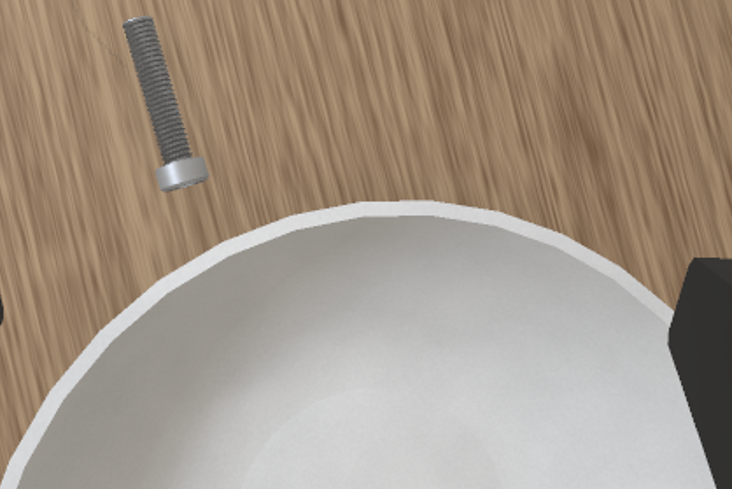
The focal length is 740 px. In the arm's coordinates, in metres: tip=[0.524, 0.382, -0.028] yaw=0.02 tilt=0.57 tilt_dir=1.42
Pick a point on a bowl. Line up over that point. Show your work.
Bowl: at (370, 416)
Spot straight below the gripper: (314, 263)
Error right in the picture ≈ 0.017 m
Error up in the picture ≈ -0.039 m
Picture right, in the arm's axes = (cos(yaw), sin(yaw)) = (cos(0.02), sin(0.02)) = (1.000, 0.020)
Picture up, in the arm's axes = (-sin(yaw), cos(yaw)) = (-0.020, 1.000)
Move = error right × picture right + error up × picture up = 0.017 × (1.000, 0.020) + (-0.039) × (-0.020, 1.000) = (0.018, -0.039) m
New position = tip + move = (0.524, 0.382) + (0.018, -0.039) = (0.542, 0.343) m
Distance to move = √(0.018² + (-0.039)²) = 0.043 m
Lined up before moving (within 0.02 m)? 0.043 ≥ 0.02, so no
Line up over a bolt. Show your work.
Bolt: at (163, 107)
Spot straight below the gripper: (314, 263)
Error right in the picture ≈ -0.037 m
Error up in the picture ≈ 0.036 m
Picture right, in the arm's axes = (cos(yaw), sin(yaw)) = (cos(0.02), sin(0.02)) = (1.000, 0.020)
Picture up, in the arm's axes = (-sin(yaw), cos(yaw)) = (-0.020, 1.000)
Move = error right × picture right + error up × picture up = -0.037 × (1.000, 0.020) + 0.036 × (-0.020, 1.000) = (-0.038, 0.035) m
New position = tip + move = (0.524, 0.382) + (-0.038, 0.035) = (0.486, 0.417) m
Distance to move = √((-0.038)² + 0.035²) = 0.052 m
Lined up before moving (within 0.02 m)? 0.052 ≥ 0.02, so no
